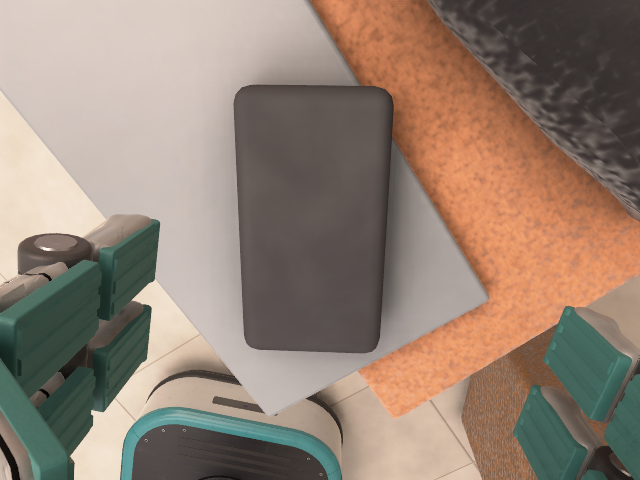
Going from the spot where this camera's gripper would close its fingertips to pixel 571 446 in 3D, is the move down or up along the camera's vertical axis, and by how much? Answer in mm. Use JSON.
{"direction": "down", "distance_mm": 26}

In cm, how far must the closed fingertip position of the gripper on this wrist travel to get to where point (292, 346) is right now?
9.7

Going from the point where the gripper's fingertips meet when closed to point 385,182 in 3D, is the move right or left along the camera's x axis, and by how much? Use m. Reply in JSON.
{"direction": "right", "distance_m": 0.021}

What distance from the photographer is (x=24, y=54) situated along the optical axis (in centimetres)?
22.6

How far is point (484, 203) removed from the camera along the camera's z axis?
0.817 ft

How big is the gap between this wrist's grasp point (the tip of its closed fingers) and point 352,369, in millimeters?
136

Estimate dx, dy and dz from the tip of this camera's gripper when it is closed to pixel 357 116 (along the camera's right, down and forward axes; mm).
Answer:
(7, -80, 53)

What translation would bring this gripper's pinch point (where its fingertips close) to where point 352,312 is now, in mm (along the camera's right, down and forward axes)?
(7, 7, 83)

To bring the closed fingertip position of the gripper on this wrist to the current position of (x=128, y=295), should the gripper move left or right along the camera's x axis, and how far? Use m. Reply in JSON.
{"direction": "left", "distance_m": 0.058}

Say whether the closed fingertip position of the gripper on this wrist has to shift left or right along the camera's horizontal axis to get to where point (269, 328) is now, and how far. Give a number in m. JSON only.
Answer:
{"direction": "left", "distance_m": 0.033}

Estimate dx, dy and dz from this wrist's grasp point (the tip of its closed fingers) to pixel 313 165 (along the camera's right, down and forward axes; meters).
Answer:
(-0.011, -0.061, 0.061)

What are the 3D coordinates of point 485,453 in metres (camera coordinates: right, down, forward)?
(0.334, 0.431, 0.955)

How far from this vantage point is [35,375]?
8.7cm

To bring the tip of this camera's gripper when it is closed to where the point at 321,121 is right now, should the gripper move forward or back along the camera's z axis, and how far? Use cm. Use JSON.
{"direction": "forward", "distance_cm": 5.4}

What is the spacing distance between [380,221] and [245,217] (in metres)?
0.06

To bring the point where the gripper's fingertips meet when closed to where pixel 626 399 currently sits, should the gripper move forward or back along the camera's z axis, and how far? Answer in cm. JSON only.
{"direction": "back", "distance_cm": 3.8}

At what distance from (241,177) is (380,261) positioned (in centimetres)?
7.5

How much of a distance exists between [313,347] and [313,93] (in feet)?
0.40

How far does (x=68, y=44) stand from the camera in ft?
0.73

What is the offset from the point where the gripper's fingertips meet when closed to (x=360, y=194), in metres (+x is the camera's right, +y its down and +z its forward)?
(0.010, -0.048, 0.064)
